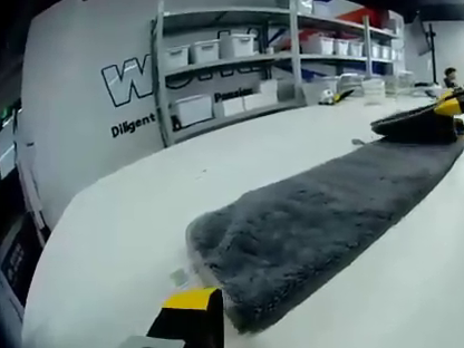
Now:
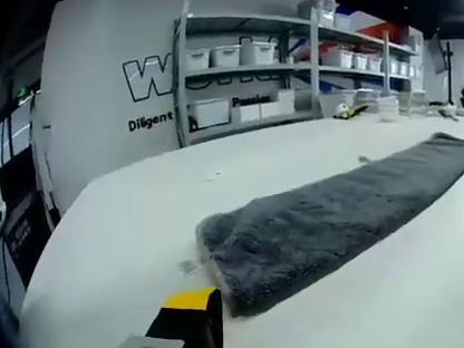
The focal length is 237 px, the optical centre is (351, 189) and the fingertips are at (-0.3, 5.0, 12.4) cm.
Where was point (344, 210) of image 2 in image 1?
[347, 196]
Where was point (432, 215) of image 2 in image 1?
[439, 197]
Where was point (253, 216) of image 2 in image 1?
[248, 211]
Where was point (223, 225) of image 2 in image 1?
[216, 224]
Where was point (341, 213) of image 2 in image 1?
[345, 200]
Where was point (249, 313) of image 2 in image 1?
[257, 328]
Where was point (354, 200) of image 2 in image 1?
[356, 184]
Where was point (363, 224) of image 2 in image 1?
[371, 210]
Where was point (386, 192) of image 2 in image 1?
[389, 174]
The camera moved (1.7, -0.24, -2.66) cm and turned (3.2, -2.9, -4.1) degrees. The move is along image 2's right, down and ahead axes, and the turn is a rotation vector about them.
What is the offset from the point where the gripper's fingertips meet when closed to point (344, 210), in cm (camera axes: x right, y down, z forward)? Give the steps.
Same point in image 1: (347, 196)
Lens distortion: small
Without the rotation = (347, 196) rotated by (-3.2, 2.9, 4.1) degrees = (358, 209)
Disparity in x = 358 - 344 = 14 px
Pixels from centre = 358 - 351 = 7 px
Depth = (focal length * move right - pixels from centre * move ahead) / disparity = (237 * 1.7 - 7 * (-2.66)) / 14 = (402.9 - (-18.62)) / 14 = 421.52 / 14 = 30.1 cm
Right of the camera = (x - centre x) * depth / focal length = (344 - 351) * 30.1 / 237 = -0.9 cm
Down from the camera = (y - centre y) * depth / focal length = (210 - 189) * 30.1 / 237 = 2.7 cm
Offset = (right, down, depth) - fingertips = (-0.9, 2.7, 30.1) - (-0.3, 5.0, 12.4) = (-0.6, -2.3, 17.7) cm
Between the fingers? no
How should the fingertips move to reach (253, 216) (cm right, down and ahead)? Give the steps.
Same point in image 1: (248, 211)
Lens distortion: small
Without the rotation = (248, 211) rotated by (-3.2, 2.9, 4.1) degrees = (260, 217)
Disparity in x = 260 - 253 = 7 px, too small to triangulate
Depth ≈ 25.8 cm
Right of the camera ≈ -11.4 cm
Down from the camera ≈ 3.2 cm
Offset = (right, down, depth) - fingertips = (-11.4, 3.2, 25.8) - (-0.3, 5.0, 12.4) = (-11.1, -1.8, 13.4) cm
Between the fingers? no
